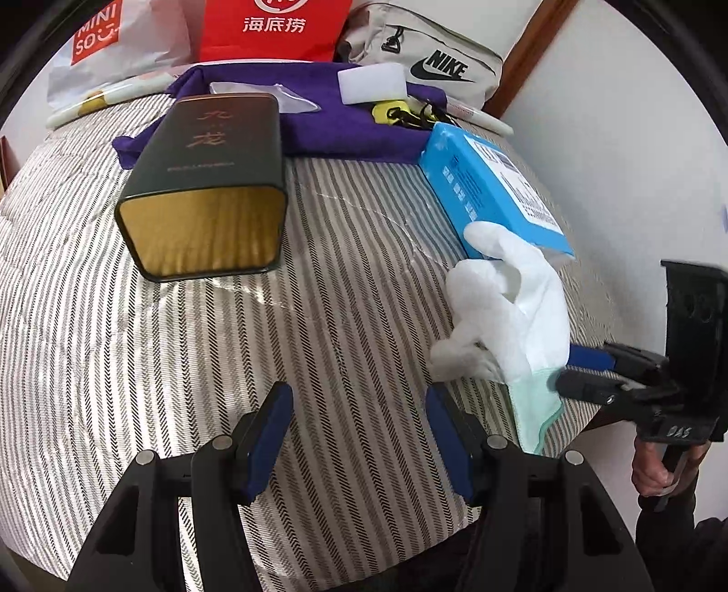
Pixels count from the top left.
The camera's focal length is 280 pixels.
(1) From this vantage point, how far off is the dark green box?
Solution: 9.4 centimeters
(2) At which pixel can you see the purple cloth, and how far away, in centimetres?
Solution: x=346, y=123, 19.6 centimeters
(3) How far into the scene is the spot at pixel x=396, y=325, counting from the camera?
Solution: 16.4 centimeters
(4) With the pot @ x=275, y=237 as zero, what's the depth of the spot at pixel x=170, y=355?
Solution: There isn't a pot in this view.
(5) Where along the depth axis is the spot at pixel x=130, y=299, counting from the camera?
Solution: 11.7 centimeters
